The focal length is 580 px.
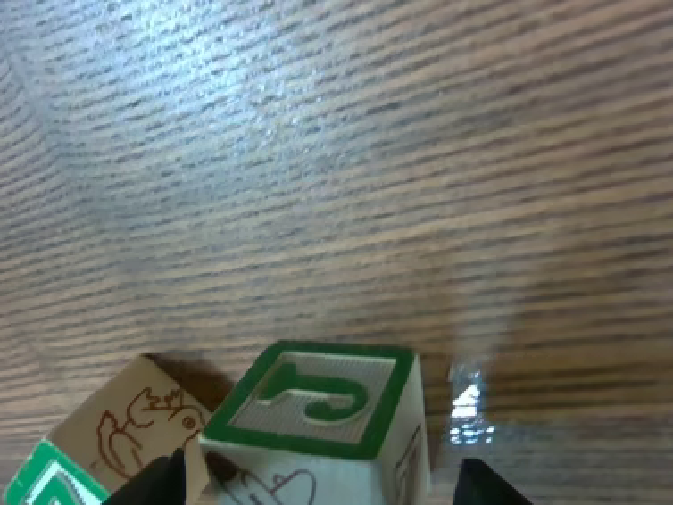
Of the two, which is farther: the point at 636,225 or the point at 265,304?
the point at 265,304

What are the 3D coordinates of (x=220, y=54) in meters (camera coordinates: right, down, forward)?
(-0.019, -0.033, 0.097)

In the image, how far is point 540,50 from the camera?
0.081 metres

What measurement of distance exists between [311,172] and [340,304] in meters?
0.025

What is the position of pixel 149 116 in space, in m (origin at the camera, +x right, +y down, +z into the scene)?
(-0.034, -0.025, 0.106)

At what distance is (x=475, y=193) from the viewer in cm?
9.1

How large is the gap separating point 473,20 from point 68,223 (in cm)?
9.1

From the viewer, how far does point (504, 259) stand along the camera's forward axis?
0.094 meters

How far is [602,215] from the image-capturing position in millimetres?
86

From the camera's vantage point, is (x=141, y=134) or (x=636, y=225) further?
(x=141, y=134)

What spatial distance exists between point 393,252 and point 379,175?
0.014m

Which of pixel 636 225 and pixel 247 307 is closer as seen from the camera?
pixel 636 225

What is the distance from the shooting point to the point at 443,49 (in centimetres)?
8.5

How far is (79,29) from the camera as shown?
10.4cm

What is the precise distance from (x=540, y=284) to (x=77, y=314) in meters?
0.102

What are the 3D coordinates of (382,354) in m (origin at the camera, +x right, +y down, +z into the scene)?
(0.008, 0.019, 0.105)

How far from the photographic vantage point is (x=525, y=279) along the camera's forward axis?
0.094 m

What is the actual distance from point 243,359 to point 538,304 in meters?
0.060

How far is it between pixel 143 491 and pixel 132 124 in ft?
0.216

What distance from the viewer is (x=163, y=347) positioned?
0.418ft

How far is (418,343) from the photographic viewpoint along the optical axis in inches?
4.13
